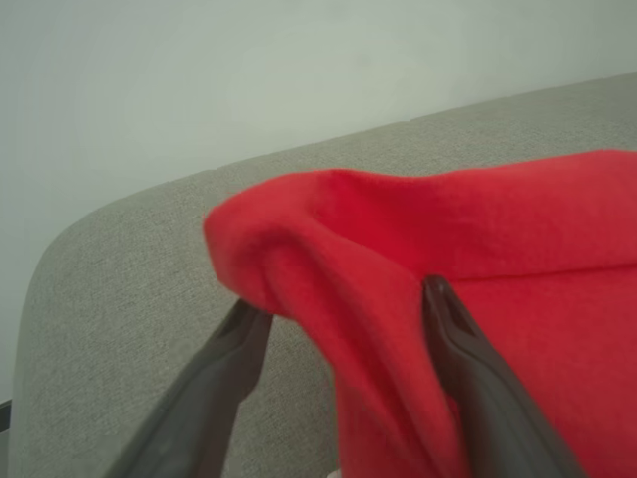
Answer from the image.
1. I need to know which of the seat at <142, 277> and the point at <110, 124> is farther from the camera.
The point at <110, 124>.
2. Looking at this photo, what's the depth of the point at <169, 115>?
389 millimeters.
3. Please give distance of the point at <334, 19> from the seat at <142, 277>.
317 millimeters.
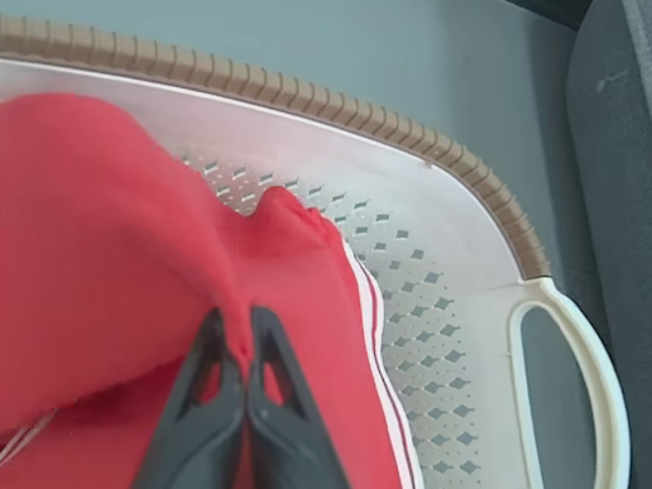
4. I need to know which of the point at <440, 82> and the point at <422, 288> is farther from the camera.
The point at <440, 82>.
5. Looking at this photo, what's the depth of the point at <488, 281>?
279 millimeters.
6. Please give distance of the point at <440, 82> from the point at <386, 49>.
59 millimeters.
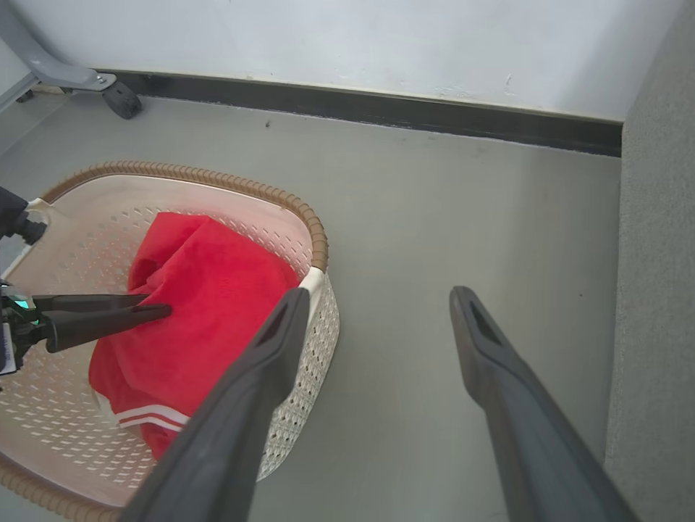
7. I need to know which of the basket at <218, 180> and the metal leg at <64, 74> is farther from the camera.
The metal leg.
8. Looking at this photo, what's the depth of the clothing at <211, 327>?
298 millimeters.
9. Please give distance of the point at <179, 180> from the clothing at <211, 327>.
134 millimeters.
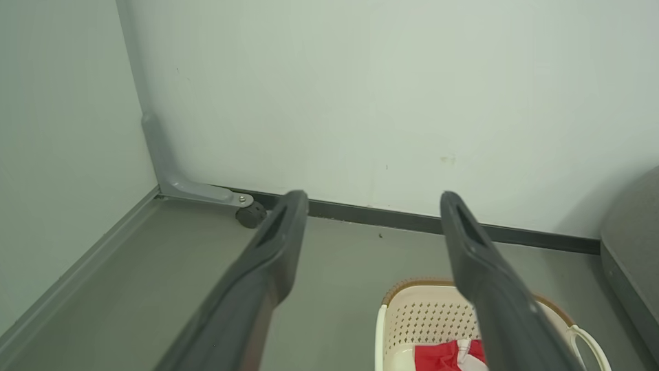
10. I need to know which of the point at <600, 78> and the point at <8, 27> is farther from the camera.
The point at <600, 78>.
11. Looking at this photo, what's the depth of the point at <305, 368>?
545 millimeters.
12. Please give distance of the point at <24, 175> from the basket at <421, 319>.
624 millimeters.
